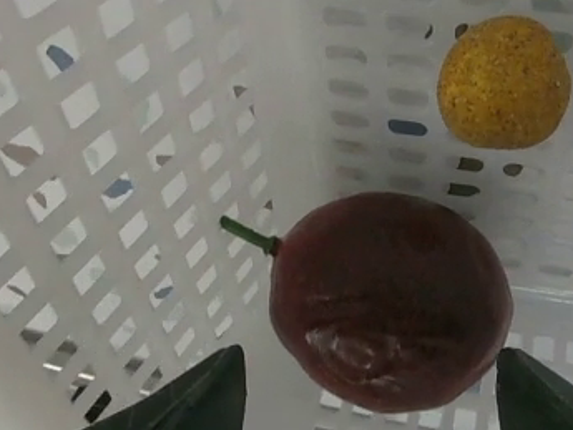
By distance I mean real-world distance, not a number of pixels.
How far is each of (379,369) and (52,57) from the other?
0.317 ft

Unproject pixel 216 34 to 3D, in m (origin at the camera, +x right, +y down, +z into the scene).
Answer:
(-0.014, -0.039, 0.148)

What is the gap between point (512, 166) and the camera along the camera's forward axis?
17.1 centimetres

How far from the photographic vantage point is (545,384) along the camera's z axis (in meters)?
0.11

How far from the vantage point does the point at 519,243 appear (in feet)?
0.62

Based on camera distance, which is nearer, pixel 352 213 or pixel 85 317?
pixel 85 317

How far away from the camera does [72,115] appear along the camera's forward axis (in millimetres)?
122

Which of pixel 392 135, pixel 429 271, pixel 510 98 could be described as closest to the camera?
pixel 510 98

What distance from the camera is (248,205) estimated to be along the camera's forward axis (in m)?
0.18

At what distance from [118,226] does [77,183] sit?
1.5 centimetres

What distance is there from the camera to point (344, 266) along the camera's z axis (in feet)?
0.52

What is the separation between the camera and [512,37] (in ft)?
0.42

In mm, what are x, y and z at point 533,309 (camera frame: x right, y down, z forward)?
(81, 31, 205)

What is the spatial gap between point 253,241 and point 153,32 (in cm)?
6.0

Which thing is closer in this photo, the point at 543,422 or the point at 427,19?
the point at 543,422

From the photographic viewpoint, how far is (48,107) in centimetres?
11.7

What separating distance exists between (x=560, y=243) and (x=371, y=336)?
7.1 cm

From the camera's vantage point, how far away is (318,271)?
0.16 m

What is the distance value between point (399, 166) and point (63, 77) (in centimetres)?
9.4

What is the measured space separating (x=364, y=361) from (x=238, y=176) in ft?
0.19

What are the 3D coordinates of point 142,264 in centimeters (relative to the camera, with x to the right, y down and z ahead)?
(-3.3, 1.2, 15.5)

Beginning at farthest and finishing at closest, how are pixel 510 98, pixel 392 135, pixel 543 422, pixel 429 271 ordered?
pixel 392 135
pixel 429 271
pixel 510 98
pixel 543 422
